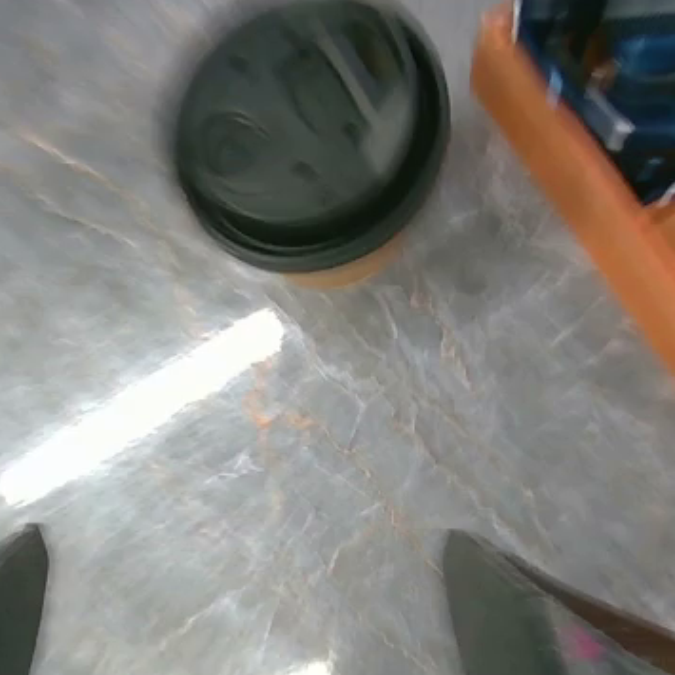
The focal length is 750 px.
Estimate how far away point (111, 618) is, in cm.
33.3
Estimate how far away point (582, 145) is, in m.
0.250
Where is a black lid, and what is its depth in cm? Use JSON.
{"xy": [314, 122], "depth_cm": 21.7}
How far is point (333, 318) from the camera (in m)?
0.316
